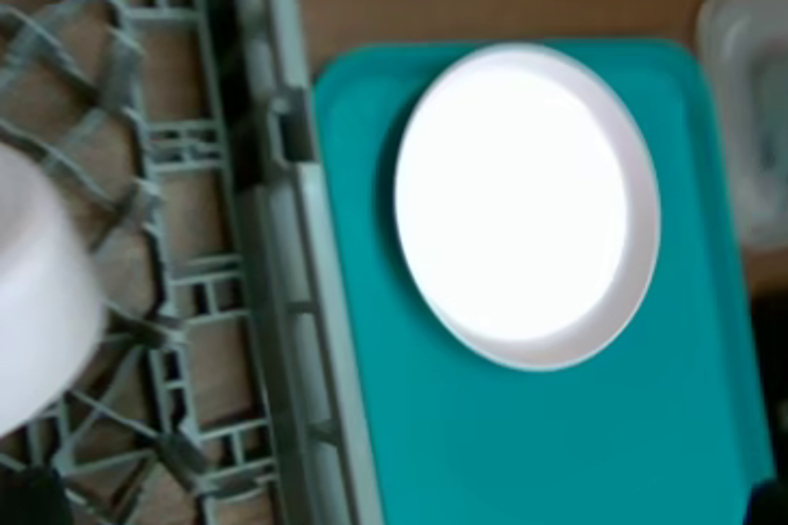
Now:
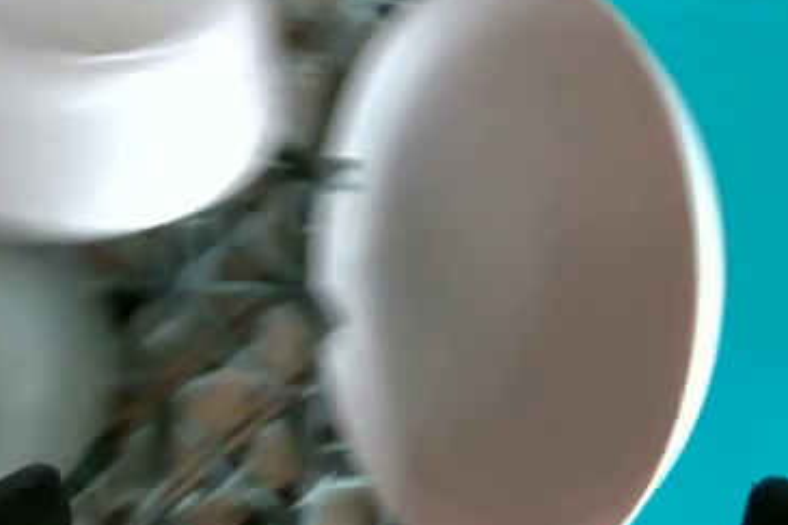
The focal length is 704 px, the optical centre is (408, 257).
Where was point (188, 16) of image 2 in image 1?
out of view
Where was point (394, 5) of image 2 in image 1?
[191, 166]
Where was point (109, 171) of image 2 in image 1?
out of view
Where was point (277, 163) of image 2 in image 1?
[117, 334]
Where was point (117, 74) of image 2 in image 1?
out of view
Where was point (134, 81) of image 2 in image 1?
out of view
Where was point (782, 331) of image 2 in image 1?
[612, 348]
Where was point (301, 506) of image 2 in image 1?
out of view
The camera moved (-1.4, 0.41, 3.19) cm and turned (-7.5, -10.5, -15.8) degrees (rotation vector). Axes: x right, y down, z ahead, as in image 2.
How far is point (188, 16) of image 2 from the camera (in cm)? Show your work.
In image 1: out of view, so can't triangulate
Depth ≈ 18.7 cm
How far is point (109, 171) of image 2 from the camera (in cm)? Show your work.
In image 1: out of view, so can't triangulate
Depth ≈ 18.8 cm
